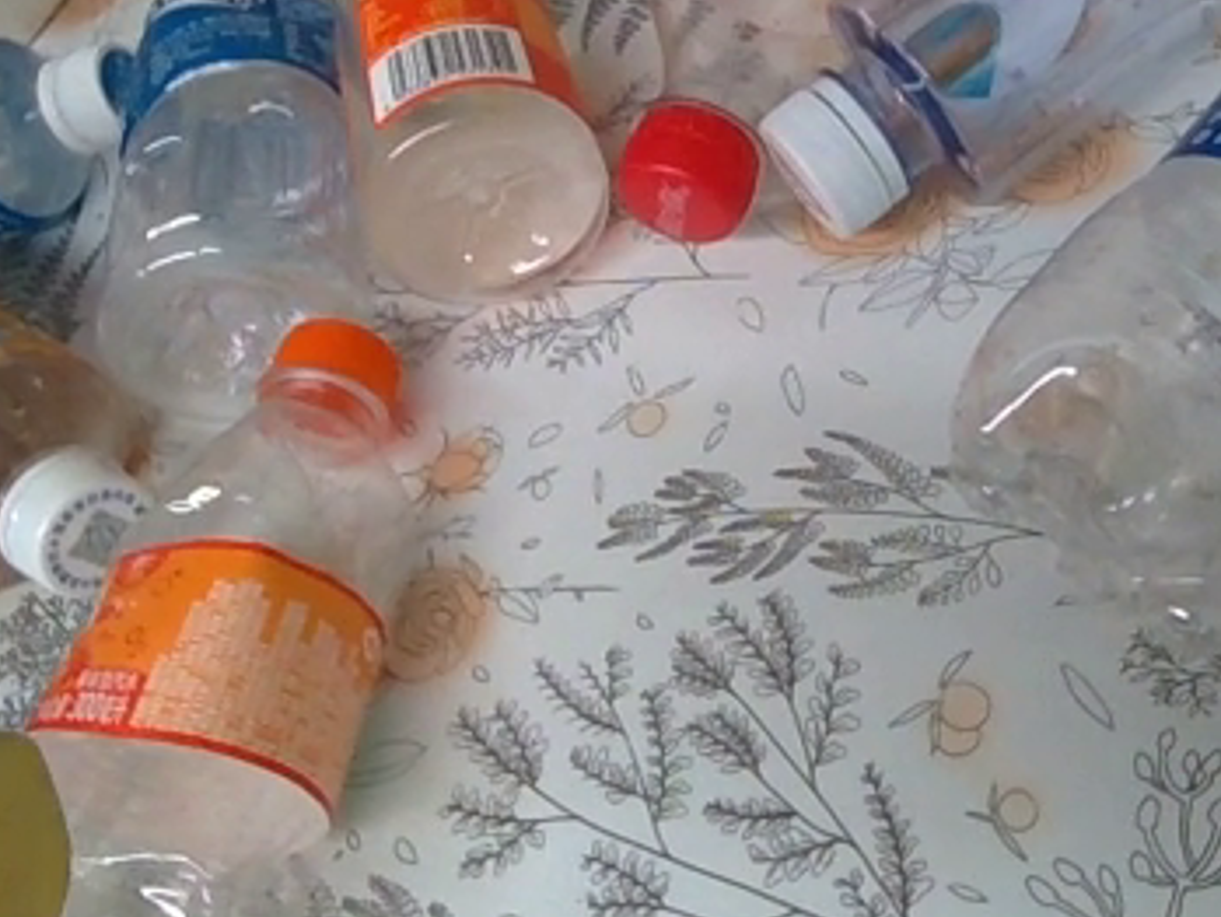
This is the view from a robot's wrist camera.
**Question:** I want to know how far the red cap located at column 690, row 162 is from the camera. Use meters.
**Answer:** 0.294

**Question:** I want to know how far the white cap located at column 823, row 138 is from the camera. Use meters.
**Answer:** 0.284

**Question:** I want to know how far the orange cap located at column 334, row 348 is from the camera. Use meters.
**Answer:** 0.319

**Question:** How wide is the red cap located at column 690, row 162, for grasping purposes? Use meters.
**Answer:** 0.030

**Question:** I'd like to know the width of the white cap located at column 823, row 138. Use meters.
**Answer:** 0.023

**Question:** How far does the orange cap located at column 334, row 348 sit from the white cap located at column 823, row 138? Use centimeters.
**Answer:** 12.6

